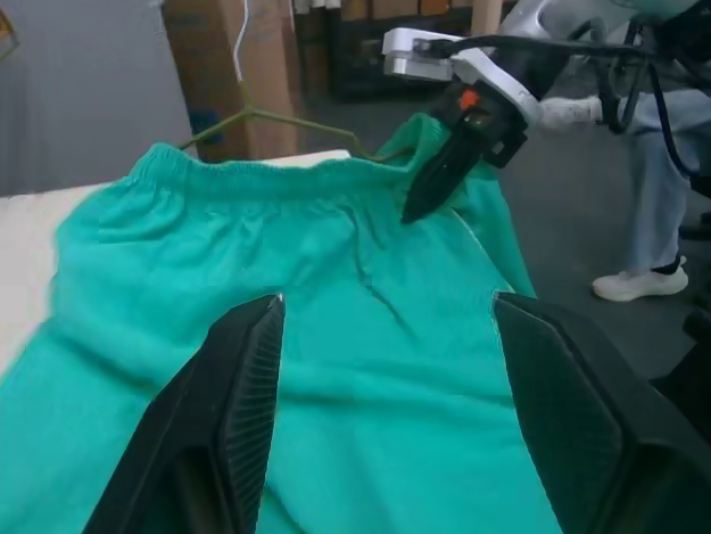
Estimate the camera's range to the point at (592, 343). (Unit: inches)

3

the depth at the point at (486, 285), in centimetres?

32

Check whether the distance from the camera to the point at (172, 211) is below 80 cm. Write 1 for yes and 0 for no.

1

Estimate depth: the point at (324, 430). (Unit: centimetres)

24

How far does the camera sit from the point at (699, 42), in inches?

11

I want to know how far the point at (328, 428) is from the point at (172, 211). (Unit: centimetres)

19

